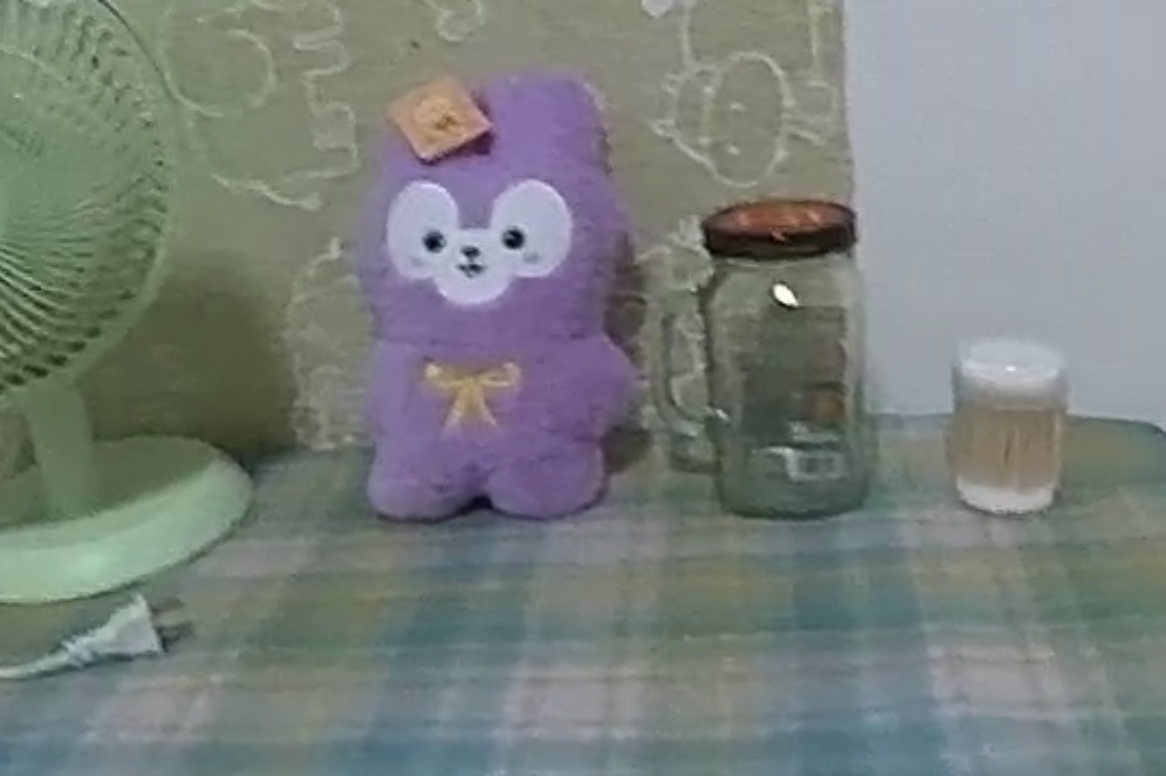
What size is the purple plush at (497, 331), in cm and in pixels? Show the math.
Physical size: about 22.1 cm
Endpoints: (484, 85), (508, 512)
Size in pixels = sqrt((508 - 484)^2 + (512 - 85)^2) = 428 px
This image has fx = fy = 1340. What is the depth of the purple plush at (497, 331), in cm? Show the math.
Depth = focal length * physical size / size in pixels = 1340 * 22.1 / 428 = 69.2 cm
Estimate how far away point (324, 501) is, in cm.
70.8
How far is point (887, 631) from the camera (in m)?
0.536
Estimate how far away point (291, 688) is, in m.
0.544
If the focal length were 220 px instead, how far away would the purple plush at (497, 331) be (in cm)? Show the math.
Depth = focal length * physical size / size in pixels = 220 * 22.1 / 428 = 11.4 cm
